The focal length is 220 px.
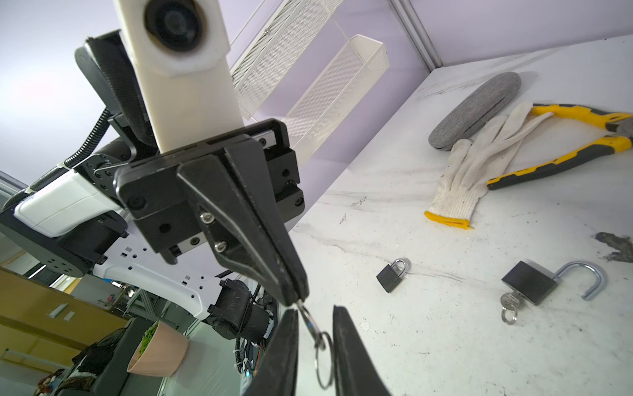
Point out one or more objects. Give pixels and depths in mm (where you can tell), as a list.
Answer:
- silver wire key ring (310, 318)
- closed black padlock (392, 275): 341 mm
- open black padlock (529, 286): 222 mm
- white marbled table (445, 343): 253 mm

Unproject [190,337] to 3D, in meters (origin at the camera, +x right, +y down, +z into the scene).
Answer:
(-0.437, 0.488, 0.794)

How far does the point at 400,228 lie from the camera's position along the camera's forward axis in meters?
0.40

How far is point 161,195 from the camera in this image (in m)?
0.12

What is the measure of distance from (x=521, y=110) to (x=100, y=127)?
1.746 ft

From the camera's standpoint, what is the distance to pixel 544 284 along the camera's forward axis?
0.705ft

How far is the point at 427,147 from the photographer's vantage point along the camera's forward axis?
469mm

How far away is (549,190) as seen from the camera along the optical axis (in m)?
0.27

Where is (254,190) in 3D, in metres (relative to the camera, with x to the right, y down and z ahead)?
(-0.028, -0.001, 0.106)

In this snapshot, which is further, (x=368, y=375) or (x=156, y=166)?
(x=156, y=166)

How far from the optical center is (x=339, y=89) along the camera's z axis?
0.62 meters

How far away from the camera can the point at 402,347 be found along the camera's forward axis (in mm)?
282

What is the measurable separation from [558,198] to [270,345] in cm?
35.1

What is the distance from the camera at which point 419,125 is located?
0.54 metres

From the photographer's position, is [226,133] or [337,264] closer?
[226,133]

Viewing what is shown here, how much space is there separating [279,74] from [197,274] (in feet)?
1.49

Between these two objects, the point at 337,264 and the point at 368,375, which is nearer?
the point at 368,375

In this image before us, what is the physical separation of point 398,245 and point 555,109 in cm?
27.5
